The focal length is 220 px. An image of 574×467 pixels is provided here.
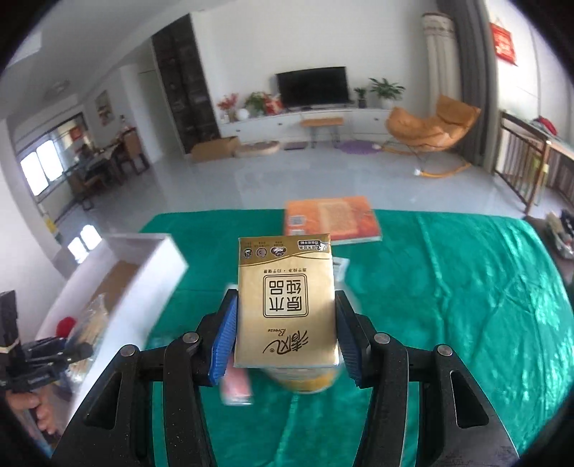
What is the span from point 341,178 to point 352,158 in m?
0.411

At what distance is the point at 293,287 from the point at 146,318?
0.419 metres

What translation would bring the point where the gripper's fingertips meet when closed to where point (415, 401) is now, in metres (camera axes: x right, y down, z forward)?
(0.175, 0.182, 0.066)

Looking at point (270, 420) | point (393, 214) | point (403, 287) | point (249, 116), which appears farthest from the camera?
point (249, 116)

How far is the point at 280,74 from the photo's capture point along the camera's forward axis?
2201 millimetres

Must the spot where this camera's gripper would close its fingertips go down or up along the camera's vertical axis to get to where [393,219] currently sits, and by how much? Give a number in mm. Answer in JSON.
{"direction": "up", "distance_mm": 80}

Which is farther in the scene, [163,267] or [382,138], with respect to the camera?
[382,138]

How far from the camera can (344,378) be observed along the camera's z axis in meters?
0.253

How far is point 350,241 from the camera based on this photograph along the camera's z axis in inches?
17.41

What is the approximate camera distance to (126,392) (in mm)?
42

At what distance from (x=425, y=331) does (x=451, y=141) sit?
181.2 centimetres

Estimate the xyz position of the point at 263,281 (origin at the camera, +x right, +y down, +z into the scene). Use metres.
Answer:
(-0.010, 0.022, 0.111)

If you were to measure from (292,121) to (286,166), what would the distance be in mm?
777

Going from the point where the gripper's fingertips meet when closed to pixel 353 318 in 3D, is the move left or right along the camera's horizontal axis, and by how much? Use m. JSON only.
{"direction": "right", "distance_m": 0.029}

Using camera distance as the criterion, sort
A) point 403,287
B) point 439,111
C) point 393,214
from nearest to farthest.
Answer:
1. point 403,287
2. point 393,214
3. point 439,111

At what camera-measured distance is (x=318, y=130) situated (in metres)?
2.454

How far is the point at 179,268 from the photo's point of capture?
1.584ft

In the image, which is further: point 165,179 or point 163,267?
point 165,179

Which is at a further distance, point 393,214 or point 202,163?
point 202,163

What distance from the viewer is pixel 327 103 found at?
233.7 cm

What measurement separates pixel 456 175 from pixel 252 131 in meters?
2.457

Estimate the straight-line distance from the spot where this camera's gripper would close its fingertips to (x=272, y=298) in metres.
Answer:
0.024

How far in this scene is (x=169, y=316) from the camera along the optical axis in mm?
386

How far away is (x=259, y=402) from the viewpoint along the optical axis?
24.6 cm

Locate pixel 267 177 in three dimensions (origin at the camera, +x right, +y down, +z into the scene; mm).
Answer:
(-152, -577, 2048)

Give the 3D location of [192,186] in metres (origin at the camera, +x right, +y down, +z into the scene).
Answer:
(-1.010, -0.572, 2.274)

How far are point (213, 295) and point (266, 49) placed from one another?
115.18 inches
